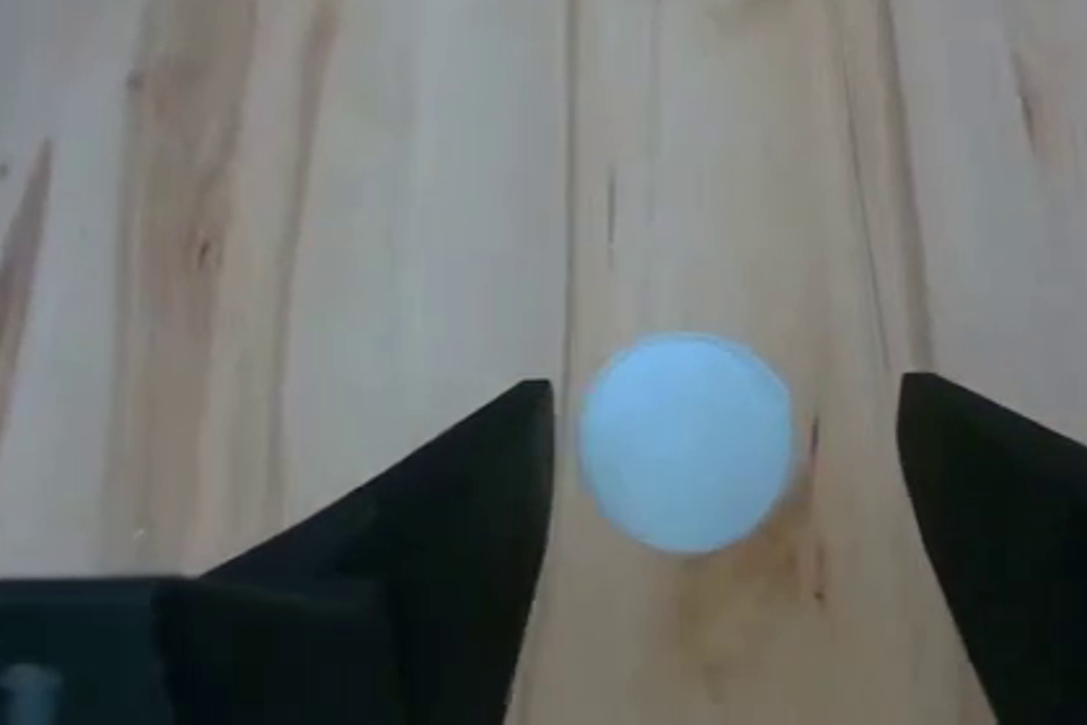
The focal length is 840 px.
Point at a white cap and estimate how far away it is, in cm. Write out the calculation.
Position in the image: (684, 423)
Edges: (687, 335), (687, 552)
Size in the image = 552 - 335 = 217 px
Physical size ≈ 2.5 cm
Depth = focal length * physical size / size in the image = 840 * 2.5 / 217 = 9.7 cm
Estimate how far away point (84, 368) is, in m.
0.180
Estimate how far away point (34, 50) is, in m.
0.210
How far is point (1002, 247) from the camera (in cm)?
16.4
